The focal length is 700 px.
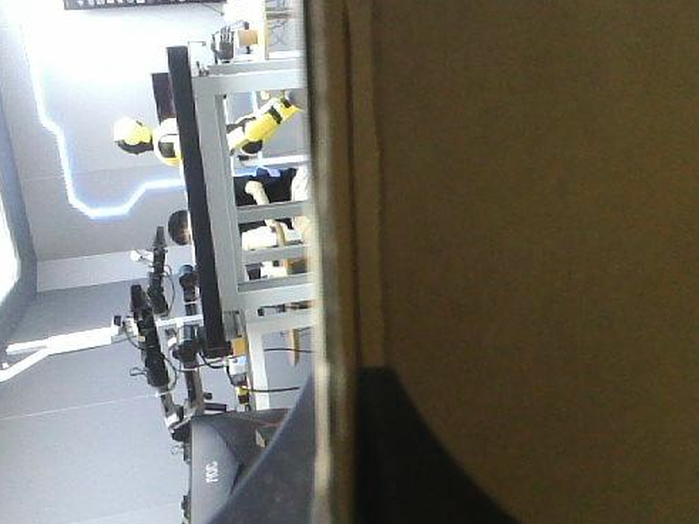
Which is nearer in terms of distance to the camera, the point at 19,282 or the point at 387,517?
the point at 387,517

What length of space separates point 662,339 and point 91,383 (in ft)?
14.549

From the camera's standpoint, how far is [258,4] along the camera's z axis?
3622 millimetres

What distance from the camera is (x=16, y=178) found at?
4.929 metres

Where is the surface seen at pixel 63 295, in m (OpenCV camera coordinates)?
(-2.079, 0.242, 5.142)

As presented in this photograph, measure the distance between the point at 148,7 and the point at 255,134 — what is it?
1.577 metres

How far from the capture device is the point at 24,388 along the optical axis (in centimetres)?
423.7

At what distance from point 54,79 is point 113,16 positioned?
0.586m

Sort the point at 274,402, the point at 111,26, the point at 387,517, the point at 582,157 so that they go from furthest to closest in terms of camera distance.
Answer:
the point at 111,26
the point at 274,402
the point at 582,157
the point at 387,517

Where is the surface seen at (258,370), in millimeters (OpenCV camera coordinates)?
(-266, 319, 2070)

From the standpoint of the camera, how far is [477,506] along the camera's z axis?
0.077m

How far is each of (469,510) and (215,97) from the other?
5.880 ft

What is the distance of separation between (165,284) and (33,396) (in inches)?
87.92

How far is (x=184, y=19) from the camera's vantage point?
4719mm

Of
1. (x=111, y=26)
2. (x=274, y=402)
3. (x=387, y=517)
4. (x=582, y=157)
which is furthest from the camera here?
(x=111, y=26)

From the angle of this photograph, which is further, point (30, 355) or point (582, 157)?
point (30, 355)

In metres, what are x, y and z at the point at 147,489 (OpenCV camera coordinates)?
(-0.981, 1.101, 3.474)

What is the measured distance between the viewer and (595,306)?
0.524 ft

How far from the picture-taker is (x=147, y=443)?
3748 millimetres

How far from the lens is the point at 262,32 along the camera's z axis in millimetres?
3640

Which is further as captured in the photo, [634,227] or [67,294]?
[67,294]

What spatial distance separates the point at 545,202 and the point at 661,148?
0.027 meters

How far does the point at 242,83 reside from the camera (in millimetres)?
1889
